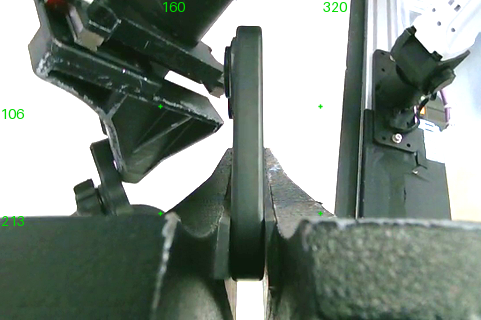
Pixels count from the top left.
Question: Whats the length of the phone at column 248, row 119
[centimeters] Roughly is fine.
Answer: 7 centimeters.

